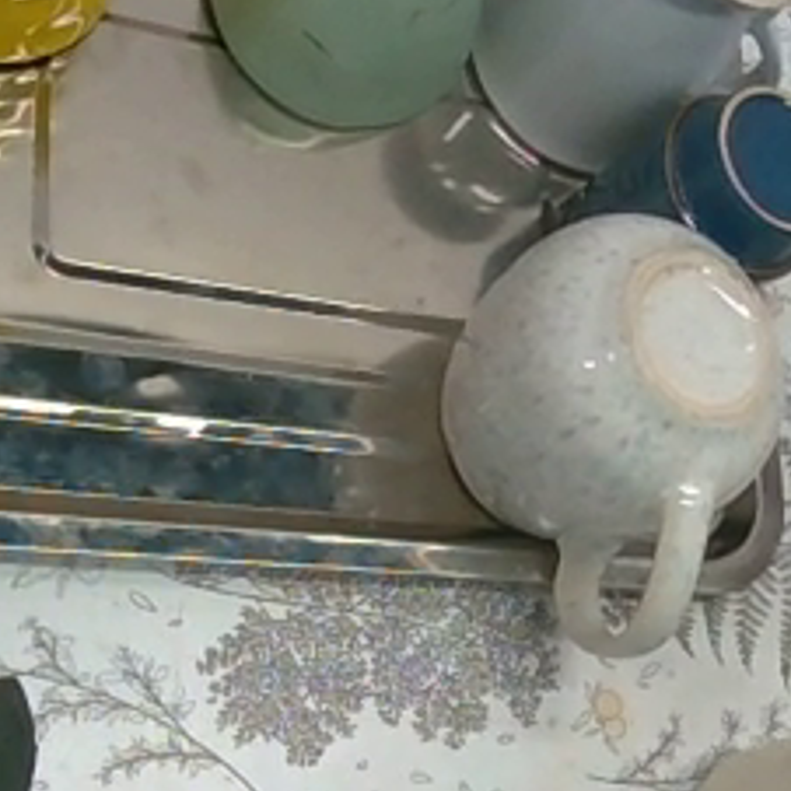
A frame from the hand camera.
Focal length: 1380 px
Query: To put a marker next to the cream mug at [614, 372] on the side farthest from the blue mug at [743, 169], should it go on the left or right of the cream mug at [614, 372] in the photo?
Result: left
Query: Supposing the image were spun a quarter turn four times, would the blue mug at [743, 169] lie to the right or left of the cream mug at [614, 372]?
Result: right
